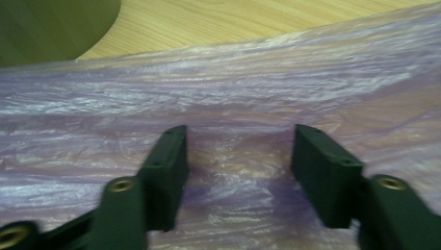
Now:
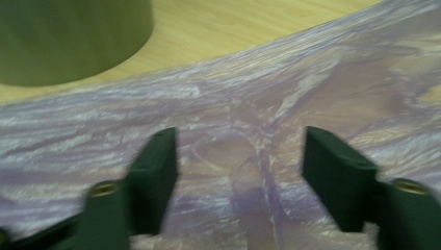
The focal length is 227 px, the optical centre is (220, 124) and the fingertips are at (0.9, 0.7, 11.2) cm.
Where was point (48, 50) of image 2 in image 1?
out of view
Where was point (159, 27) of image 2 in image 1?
[127, 7]
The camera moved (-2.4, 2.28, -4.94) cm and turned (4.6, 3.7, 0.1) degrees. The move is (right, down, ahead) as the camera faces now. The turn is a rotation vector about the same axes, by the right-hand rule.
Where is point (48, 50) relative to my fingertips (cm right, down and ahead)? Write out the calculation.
In image 1: out of view, so can't triangulate
Depth ≈ 14.9 cm
Right of the camera = (x - centre x) * depth / focal length = (48 - 220) * 14.9 / 227 = -11.3 cm
Down from the camera = (y - centre y) * depth / focal length = (50 - 124) * 14.9 / 227 = -4.9 cm
From the fingertips = (right, down, depth) - fingertips = (-11.3, -4.9, 14.9) - (0.9, 0.7, 11.2) = (-12.2, -5.6, 3.7) cm
Between the fingers? no
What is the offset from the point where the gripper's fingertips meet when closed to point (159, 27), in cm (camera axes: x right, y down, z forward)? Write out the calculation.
In image 1: (127, 7)
Lens distortion: small
With the camera's turn undone = (127, 7) rotated by (-4.6, -3.7, -0.1) degrees = (113, 26)
Parallax in x = 113 - 159 = -46 px
Pixels from centre = 113 - 220 = -107 px
Depth = (focal length * move right - pixels from centre * move ahead) / parallax = (227 * (-2.4) - (-107) * (-4.94)) / (-46) = (-544.8 - 528.58) / (-46) = -1073.38 / (-46) = 23.3 cm
Right of the camera ≈ -6.2 cm
Down from the camera ≈ -10.1 cm
From the fingertips = (right, down, depth) - fingertips = (-6.2, -10.1, 23.3) - (0.9, 0.7, 11.2) = (-7.1, -10.8, 12.1) cm
Between the fingers? no
